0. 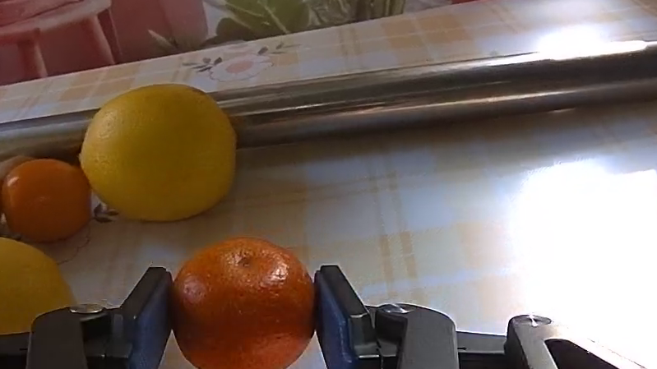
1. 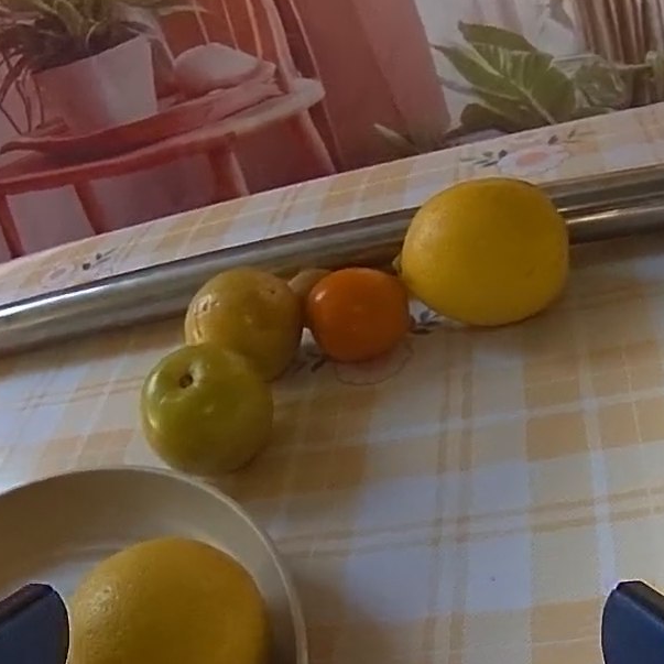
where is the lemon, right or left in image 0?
left
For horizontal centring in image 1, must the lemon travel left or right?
right
